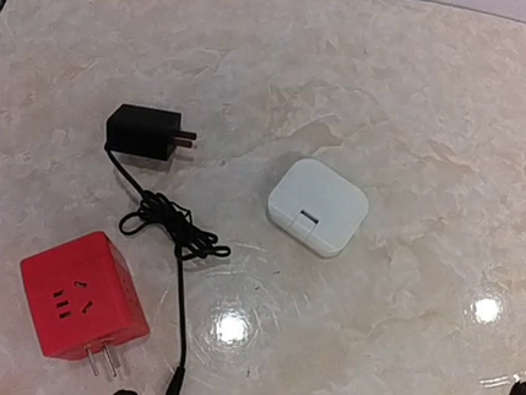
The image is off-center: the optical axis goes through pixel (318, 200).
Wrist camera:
**Question:** How is the red plug positioned relative to the camera? Give its x, y, z in cm, where the axes are x forward, y left, z up.
**Answer:** (21.1, 12.9, -5.8)

**Question:** where is the small white adapter relative to the camera? answer as x, y, z in cm, using x forward, y left, z up.
**Answer:** (31.0, 0.3, -0.4)

